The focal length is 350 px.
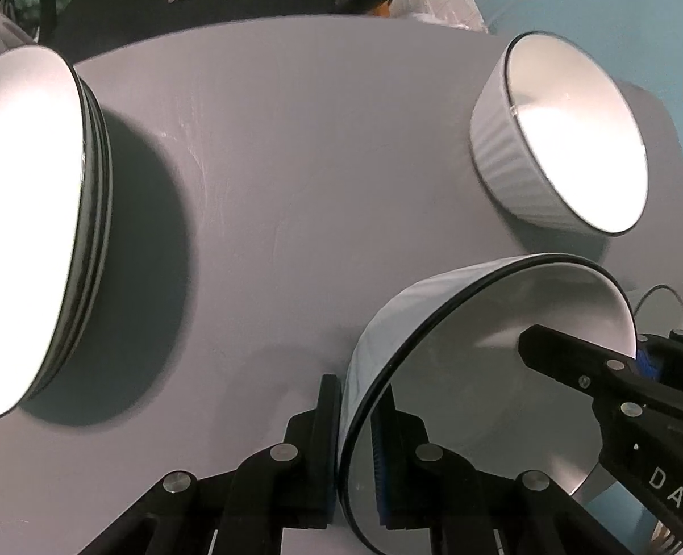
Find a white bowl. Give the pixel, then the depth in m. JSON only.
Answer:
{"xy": [559, 133], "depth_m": 0.180}

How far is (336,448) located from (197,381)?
0.099 metres

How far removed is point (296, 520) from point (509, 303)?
0.102m

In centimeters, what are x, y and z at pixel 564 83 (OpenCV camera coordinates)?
(12.7, -11.5, 14.8)

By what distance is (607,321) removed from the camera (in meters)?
0.103

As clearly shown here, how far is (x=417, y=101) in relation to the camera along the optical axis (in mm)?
175

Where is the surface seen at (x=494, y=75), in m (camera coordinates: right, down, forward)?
(0.070, -0.095, 0.132)

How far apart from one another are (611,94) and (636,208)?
0.224ft

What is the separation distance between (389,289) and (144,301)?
0.121m

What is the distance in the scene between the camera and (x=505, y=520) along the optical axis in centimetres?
5.8

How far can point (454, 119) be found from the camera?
0.179m

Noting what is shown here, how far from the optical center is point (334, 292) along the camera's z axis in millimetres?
167

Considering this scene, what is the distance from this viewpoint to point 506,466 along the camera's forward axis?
0.420 ft

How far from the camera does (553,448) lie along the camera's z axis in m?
0.119

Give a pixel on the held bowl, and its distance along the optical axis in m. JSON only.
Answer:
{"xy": [468, 366], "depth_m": 0.128}

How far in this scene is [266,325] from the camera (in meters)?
0.161

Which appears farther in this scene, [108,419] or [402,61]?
[402,61]

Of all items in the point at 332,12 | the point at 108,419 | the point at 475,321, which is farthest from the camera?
the point at 332,12

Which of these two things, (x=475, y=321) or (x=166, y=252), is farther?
(x=166, y=252)
